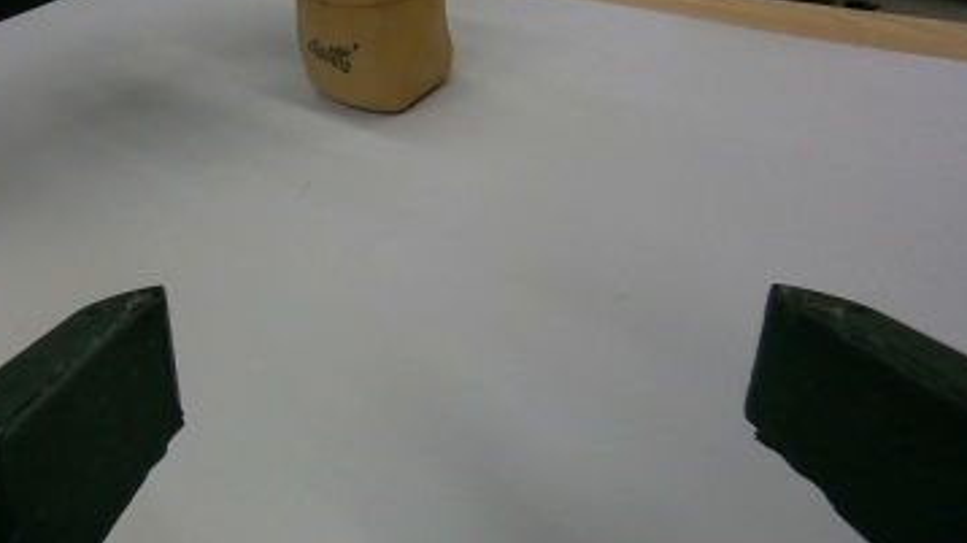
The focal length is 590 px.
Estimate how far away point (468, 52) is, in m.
0.35
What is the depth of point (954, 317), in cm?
17.8
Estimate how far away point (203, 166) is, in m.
0.30
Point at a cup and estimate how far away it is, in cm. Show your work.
Pixel: (371, 25)
Edges: (298, 28), (447, 28)
Apparent size = 447 - 298 = 149 px
Actual size ≈ 7.7 cm
Depth = focal length * actual size / apparent size = 590 * 7.7 / 149 = 30.5 cm
